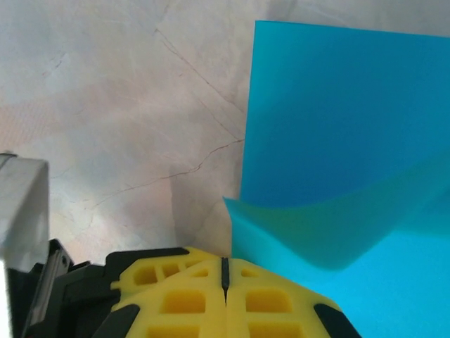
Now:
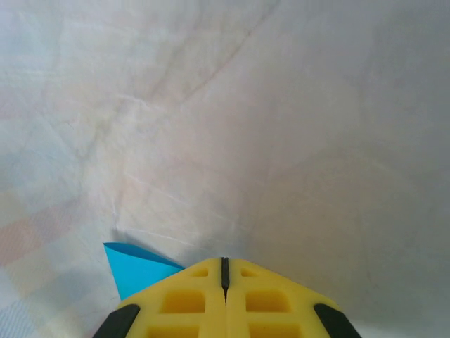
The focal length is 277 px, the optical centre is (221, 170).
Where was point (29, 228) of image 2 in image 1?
[61, 56]
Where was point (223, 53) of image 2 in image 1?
out of view
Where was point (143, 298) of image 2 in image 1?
on the gripper
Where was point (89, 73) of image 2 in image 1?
out of view
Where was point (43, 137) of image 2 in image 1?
out of view
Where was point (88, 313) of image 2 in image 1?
[151, 180]
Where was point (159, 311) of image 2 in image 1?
on the gripper
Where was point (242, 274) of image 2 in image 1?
on the gripper
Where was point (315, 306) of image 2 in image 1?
on the gripper
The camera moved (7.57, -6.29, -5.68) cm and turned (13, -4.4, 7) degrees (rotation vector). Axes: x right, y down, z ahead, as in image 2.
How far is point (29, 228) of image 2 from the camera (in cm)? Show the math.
Same point in image 1: (61, 56)
Lens distortion: small
Corrected for the turn = (61, 56) rotated by (-13, 4.4, -7) degrees = (88, 144)
Disparity in y = 144 - 228 = -84 px
Pixels from centre = 144 - 170 = -26 px
Depth = (focal length * move down - pixels from centre * move ahead) / disparity = (277 * (-6.29) - (-26) * (-5.68)) / (-84) = (-1742.33 - 147.68) / (-84) = -1890.01 / (-84) = 22.5 cm
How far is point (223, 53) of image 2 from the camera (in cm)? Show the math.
Same point in image 1: out of view, so can't triangulate
Depth by eye: about 7.7 cm
